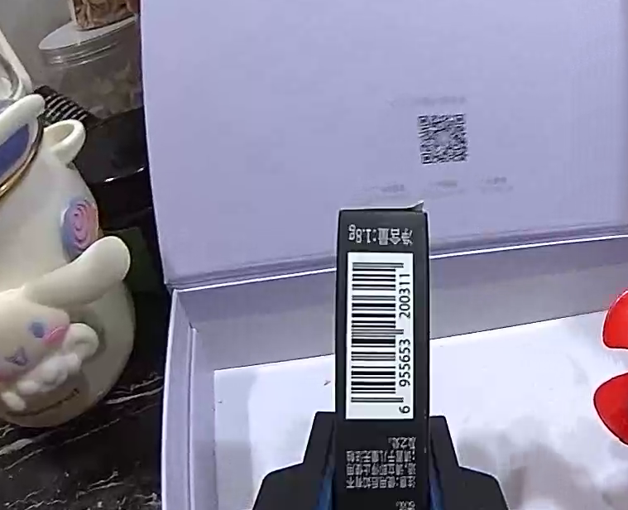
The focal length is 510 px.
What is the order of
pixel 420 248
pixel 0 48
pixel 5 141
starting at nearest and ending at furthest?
1. pixel 420 248
2. pixel 5 141
3. pixel 0 48

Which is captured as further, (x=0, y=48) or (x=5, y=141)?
(x=0, y=48)

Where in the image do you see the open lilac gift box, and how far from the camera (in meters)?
(192, 367), 0.191 meters

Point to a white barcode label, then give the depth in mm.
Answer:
(382, 350), 94 mm

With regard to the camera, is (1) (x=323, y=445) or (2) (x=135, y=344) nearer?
(1) (x=323, y=445)

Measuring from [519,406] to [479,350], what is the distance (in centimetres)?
3.3

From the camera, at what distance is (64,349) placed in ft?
0.538

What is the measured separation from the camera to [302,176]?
188 millimetres

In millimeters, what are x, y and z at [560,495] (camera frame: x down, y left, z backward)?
(97, -98, -171)

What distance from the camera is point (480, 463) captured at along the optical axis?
0.610ft

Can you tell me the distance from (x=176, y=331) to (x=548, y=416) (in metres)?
0.160

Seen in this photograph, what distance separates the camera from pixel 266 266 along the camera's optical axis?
0.192 m

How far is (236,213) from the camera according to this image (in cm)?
18.9

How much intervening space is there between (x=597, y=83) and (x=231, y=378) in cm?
21.0

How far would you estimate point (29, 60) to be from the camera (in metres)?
0.331

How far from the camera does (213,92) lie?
0.182m

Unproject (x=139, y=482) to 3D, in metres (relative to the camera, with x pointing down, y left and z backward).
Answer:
(0.095, 0.078, -0.194)

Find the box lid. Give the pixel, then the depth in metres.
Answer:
(378, 11), 0.181 metres

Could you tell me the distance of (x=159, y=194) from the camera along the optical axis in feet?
0.611

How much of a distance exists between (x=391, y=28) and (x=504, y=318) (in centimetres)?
13.9
